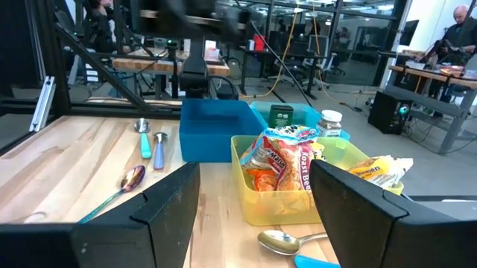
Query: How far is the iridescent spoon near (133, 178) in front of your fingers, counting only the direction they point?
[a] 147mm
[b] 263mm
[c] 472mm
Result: b
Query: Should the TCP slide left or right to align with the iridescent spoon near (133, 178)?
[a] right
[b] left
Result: b
